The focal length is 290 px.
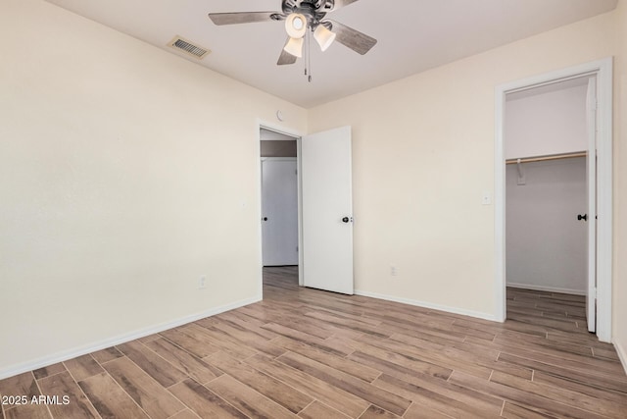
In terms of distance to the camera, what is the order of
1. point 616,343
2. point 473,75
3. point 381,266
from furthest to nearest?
1. point 381,266
2. point 473,75
3. point 616,343

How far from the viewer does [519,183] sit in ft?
12.9

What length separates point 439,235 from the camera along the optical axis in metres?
3.04

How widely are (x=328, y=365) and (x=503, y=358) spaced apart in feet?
3.99

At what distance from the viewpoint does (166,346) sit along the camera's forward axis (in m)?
2.27

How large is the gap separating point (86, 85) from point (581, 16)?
151 inches

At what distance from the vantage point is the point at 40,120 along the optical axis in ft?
6.57

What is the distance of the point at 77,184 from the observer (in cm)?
215

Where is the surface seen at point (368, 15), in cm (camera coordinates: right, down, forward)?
(42, -147, 219)

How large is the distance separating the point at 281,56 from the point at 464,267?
8.33ft

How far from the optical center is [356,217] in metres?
3.72

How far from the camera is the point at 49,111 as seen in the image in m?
2.04

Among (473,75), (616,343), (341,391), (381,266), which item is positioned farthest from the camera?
(381,266)

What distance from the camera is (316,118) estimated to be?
13.5 ft

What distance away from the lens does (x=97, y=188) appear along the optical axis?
2.24 metres

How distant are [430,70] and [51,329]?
13.1ft

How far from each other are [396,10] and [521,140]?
2602mm

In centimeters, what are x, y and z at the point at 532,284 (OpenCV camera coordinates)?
(288, 98, 381)

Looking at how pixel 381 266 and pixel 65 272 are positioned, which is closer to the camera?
pixel 65 272

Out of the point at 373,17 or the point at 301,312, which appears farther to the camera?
the point at 301,312

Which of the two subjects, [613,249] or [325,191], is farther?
[325,191]

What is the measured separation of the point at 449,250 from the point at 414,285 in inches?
21.5

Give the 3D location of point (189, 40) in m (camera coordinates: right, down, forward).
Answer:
(-1.07, -1.45, 2.49)
